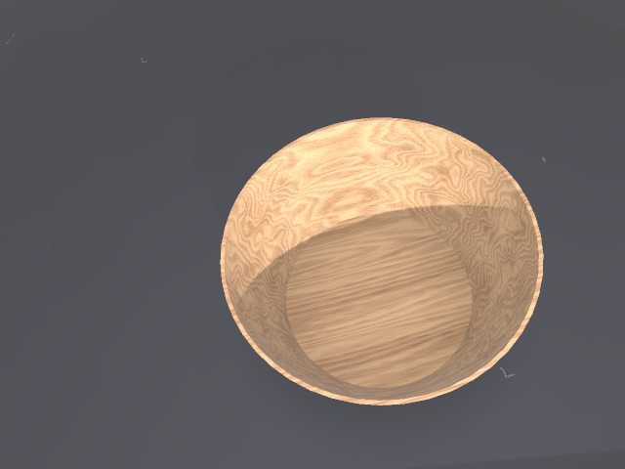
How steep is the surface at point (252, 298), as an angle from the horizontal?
75 degrees

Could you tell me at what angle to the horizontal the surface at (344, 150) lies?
77 degrees

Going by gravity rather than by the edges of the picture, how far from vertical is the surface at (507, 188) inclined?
9 degrees

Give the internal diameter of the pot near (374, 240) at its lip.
0.147 meters

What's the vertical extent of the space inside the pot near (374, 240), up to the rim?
0.070 meters

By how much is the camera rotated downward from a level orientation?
61 degrees

